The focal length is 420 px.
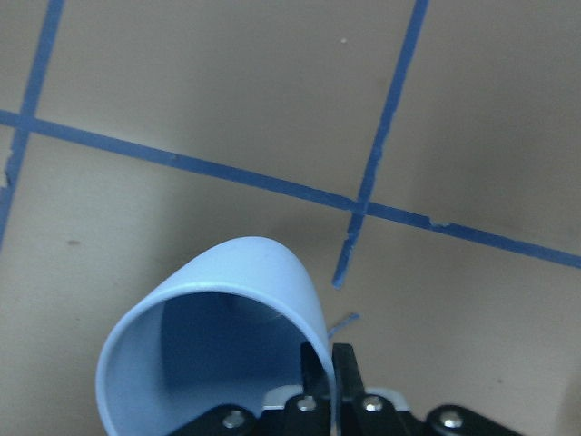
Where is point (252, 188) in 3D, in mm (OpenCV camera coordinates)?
(-29, -22, 302)

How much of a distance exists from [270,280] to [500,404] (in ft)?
0.932

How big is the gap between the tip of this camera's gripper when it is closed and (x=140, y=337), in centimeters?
7.9

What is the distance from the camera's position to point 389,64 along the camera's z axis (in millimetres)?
303

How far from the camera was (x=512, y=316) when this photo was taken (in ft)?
1.088

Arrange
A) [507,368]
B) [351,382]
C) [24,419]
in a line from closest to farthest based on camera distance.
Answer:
[351,382], [24,419], [507,368]

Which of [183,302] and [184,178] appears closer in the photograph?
[183,302]

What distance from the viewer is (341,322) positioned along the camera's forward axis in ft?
1.040

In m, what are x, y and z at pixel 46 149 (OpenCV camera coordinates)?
(-0.167, -0.048, 0.285)

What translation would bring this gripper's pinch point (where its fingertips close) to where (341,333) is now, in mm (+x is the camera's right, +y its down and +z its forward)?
(24, 29, 158)

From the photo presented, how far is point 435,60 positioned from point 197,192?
0.196 m

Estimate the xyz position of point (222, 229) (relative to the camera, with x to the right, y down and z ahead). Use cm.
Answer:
(-5.0, 0.7, 30.2)

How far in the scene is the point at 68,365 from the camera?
0.301m

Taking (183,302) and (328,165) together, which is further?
(328,165)

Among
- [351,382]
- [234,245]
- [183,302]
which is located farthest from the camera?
[183,302]

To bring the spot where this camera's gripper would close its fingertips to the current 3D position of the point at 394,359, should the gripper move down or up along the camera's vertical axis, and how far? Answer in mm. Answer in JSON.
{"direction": "down", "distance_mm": 50}

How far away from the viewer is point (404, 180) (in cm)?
31.2

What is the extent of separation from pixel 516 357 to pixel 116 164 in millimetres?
337

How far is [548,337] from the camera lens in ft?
1.105

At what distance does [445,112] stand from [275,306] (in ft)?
0.772

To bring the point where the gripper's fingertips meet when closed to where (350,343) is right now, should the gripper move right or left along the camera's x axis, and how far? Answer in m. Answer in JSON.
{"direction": "right", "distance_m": 0.032}

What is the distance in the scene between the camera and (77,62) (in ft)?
0.926

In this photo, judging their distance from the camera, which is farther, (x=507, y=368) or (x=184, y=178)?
(x=507, y=368)

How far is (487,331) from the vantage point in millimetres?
331

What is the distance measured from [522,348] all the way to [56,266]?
1.173ft

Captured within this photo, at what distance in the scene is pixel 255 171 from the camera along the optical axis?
301 mm

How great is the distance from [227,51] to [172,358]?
205 mm
